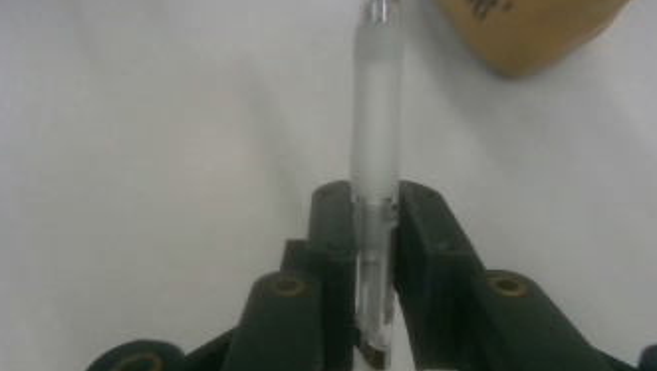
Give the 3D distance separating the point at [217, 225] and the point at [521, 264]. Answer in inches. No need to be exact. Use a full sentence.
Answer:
Taking depth into account, the point at [217, 225] and the point at [521, 264] are 5 inches apart.
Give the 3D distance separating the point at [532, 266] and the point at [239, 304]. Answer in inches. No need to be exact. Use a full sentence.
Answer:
Taking depth into account, the point at [532, 266] and the point at [239, 304] are 5 inches apart.
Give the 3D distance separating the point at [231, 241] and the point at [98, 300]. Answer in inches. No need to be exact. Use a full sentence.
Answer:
Taking depth into account, the point at [231, 241] and the point at [98, 300] are 2 inches apart.
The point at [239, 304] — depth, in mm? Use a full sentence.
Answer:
The point at [239, 304] lies at roughly 165 millimeters from the camera.
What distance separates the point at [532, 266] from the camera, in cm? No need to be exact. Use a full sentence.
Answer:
The distance from the camera to the point at [532, 266] is 17 centimeters.
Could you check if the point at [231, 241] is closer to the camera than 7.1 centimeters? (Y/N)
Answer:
N
